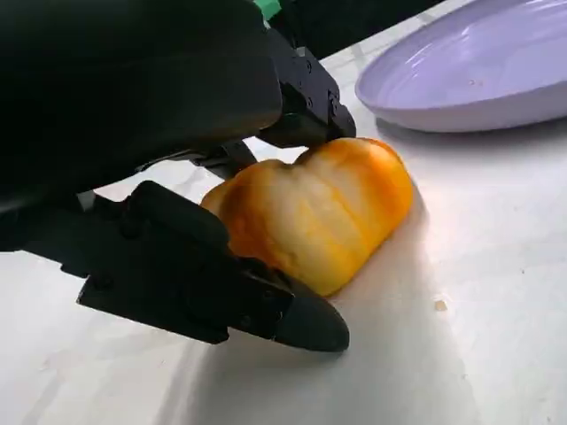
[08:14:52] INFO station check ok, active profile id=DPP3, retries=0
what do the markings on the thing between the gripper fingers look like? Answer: orange-brown patches over pale cream
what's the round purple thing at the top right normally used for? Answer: serving or holding food
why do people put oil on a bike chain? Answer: it cuts down friction and helps keep the chain from rusting.
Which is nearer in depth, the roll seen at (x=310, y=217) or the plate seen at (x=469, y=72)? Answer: roll
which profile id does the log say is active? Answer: DPP3
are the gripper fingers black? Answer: yes, they are
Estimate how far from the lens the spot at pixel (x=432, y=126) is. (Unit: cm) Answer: 17
